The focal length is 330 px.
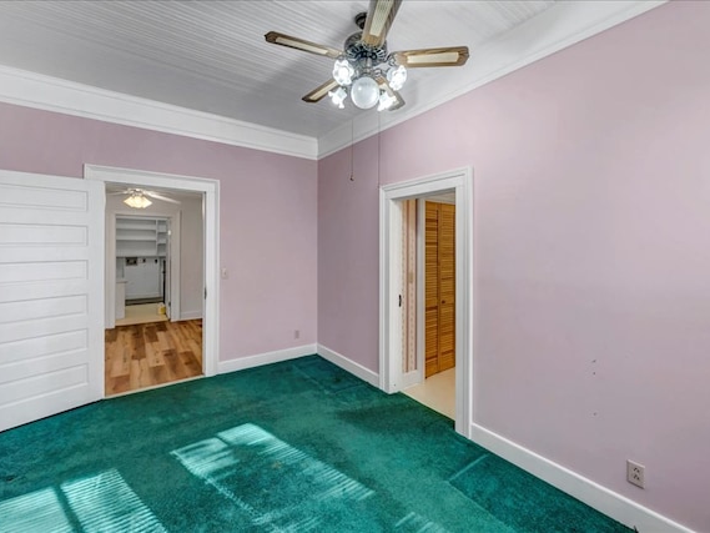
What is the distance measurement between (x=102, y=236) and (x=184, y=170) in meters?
1.03

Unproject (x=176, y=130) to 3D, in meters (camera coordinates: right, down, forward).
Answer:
(-1.90, -1.45, 3.49)

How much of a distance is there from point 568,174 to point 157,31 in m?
2.84

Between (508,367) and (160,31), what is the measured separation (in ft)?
10.9

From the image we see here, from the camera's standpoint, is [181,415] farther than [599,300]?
Yes

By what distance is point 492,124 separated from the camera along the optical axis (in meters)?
2.35

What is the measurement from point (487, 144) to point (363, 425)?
2.41 metres

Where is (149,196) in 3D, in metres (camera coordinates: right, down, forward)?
(-3.99, -1.35, 6.36)

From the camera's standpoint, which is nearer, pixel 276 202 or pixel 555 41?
pixel 555 41

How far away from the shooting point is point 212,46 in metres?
2.42

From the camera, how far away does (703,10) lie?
4.92ft

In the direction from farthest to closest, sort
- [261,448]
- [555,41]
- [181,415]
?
1. [181,415]
2. [261,448]
3. [555,41]

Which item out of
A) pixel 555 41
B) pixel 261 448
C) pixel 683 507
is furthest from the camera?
pixel 261 448

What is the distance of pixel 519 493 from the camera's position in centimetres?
196

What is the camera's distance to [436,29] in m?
2.20

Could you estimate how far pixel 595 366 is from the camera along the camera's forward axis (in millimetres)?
1871

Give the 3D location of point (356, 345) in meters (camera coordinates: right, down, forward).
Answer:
(0.01, 0.91, 3.78)

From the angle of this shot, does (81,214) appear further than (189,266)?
No

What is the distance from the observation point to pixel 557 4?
196 cm

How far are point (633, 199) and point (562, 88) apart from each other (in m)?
0.80

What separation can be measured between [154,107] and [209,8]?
5.70ft

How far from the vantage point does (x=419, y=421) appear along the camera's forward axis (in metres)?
2.80

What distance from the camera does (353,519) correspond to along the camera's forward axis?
177 centimetres
